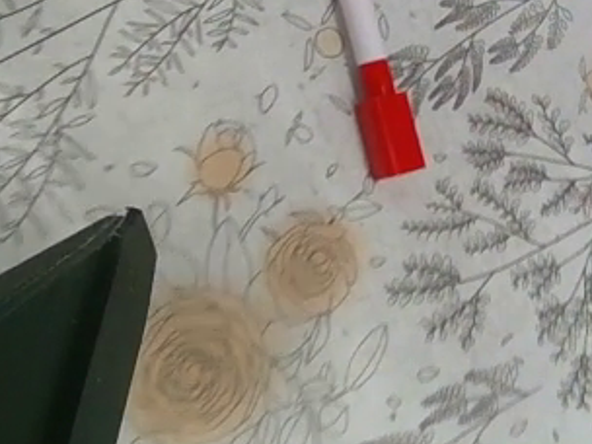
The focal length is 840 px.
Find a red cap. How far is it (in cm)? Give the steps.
Pixel: (384, 111)
Edge pixels: (371, 63), (400, 175)
Span in pixels = sqrt((400 - 371)^2 + (175 - 63)^2) = 116 px
True span: about 3.3 cm
Depth = focal length * true span / span in pixels = 840 * 3.3 / 116 = 23.9 cm
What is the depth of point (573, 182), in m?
0.279
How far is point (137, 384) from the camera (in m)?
0.211
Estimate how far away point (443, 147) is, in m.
0.259
